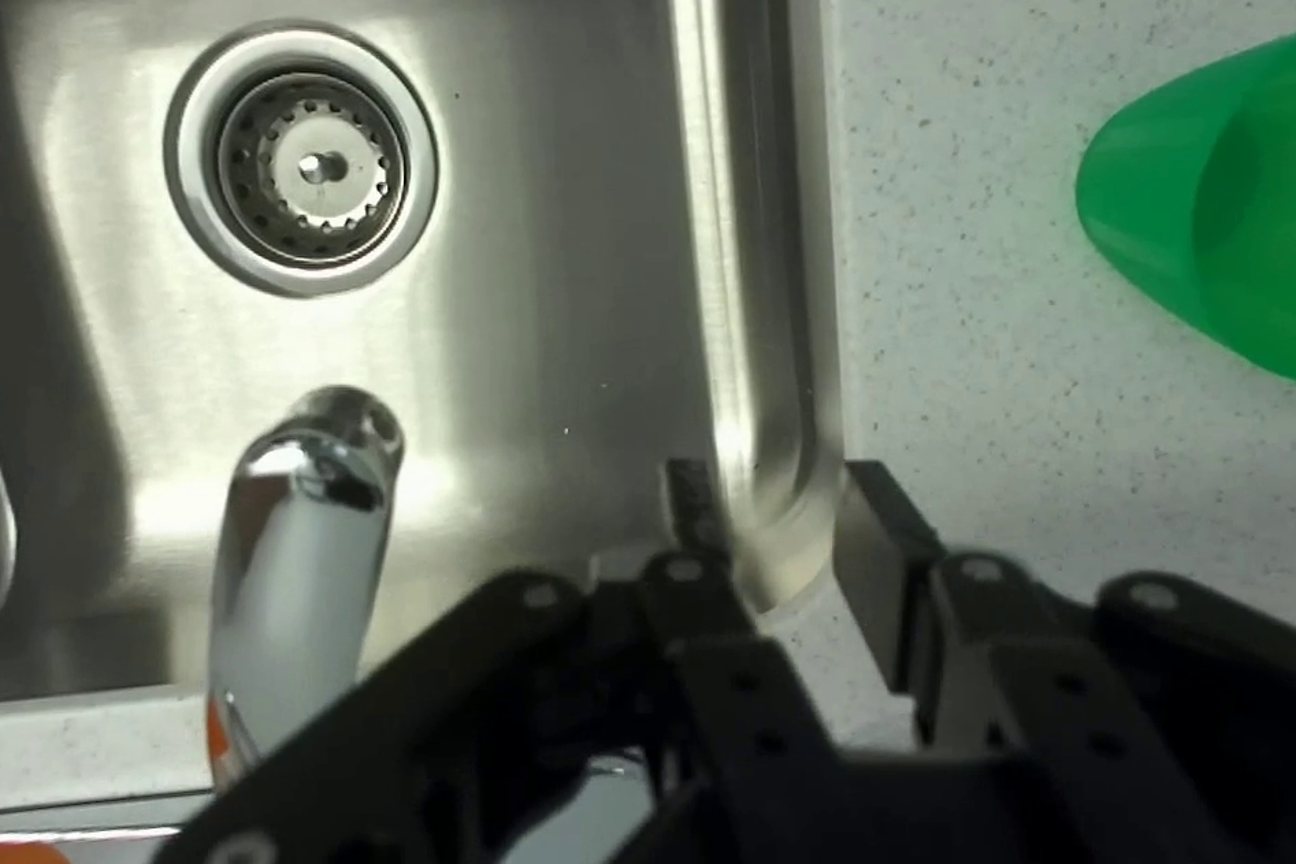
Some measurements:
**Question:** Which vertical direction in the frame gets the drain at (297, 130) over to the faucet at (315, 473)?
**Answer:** down

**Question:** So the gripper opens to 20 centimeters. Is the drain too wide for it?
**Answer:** No.

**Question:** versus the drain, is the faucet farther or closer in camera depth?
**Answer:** closer

